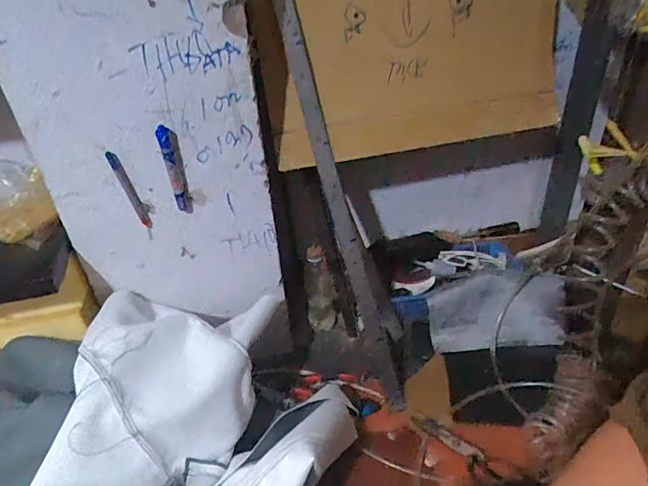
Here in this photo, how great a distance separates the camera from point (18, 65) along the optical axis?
57.2cm

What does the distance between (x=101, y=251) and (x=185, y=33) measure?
35.9cm

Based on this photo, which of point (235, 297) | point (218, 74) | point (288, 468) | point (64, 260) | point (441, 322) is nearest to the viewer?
point (288, 468)

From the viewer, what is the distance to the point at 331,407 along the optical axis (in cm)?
72.1

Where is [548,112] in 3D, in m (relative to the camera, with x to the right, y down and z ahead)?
(0.507, -0.295, 1.099)

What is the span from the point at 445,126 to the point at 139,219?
694 mm

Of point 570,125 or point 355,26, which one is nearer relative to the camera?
point 355,26

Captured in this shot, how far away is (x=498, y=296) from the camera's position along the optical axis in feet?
3.00

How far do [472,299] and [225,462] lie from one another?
53.6 cm

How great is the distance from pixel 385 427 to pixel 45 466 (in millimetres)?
506

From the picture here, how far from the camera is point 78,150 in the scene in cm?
64.5

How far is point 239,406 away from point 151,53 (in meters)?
0.49

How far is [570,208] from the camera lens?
108.2cm

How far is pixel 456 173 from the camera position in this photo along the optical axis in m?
0.99

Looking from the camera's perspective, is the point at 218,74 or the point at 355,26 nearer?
the point at 218,74

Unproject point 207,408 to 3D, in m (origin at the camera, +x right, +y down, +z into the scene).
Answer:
(-0.161, 0.229, 0.650)

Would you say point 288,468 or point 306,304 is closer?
point 288,468

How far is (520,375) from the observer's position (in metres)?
0.84

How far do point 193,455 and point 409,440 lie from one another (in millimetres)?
349

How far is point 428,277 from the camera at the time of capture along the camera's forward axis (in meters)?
1.03

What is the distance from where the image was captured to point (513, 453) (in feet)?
2.42

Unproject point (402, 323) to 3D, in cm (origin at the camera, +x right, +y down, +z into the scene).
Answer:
(15.3, 15.8, 93.6)

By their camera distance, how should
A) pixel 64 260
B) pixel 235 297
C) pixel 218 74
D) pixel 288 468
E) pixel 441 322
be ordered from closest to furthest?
pixel 288 468, pixel 218 74, pixel 64 260, pixel 235 297, pixel 441 322
